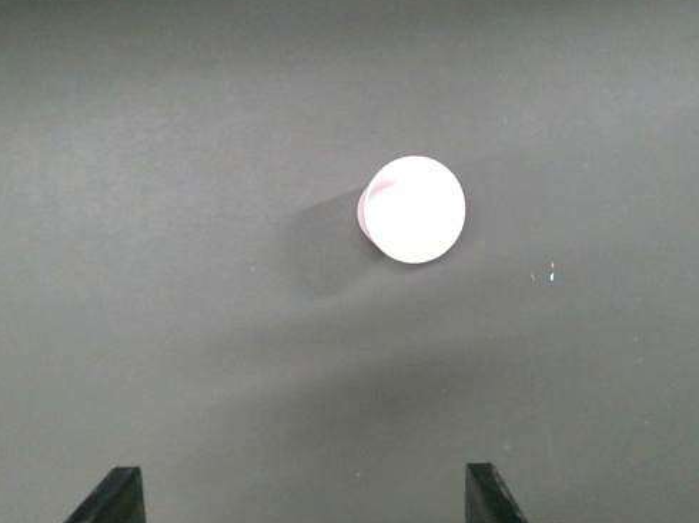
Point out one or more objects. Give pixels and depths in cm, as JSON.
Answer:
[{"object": "cup", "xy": [414, 210], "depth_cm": 40.9}]

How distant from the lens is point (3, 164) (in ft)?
1.40

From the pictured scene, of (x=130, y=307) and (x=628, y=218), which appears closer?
(x=130, y=307)

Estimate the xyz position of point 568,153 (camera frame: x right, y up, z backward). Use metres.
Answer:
(0.197, 0.097, -0.506)

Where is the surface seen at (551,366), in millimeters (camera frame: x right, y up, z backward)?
(190, -100, -519)

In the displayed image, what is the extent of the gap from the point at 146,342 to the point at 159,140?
16.5 centimetres

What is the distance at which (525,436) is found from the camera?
0.52 m

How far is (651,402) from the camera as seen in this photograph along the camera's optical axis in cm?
54.1

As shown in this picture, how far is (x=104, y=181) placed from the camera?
439 mm

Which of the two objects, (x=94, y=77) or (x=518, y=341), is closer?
(x=94, y=77)

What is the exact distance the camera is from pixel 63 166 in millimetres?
433

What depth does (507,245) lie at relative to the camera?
1.649ft

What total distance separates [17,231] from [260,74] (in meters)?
0.23

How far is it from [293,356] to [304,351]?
0.43 inches

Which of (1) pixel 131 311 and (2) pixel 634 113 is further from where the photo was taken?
(2) pixel 634 113

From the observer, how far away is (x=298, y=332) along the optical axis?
0.47 m

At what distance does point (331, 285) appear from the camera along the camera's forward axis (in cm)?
47.7

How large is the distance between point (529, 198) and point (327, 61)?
21.4cm
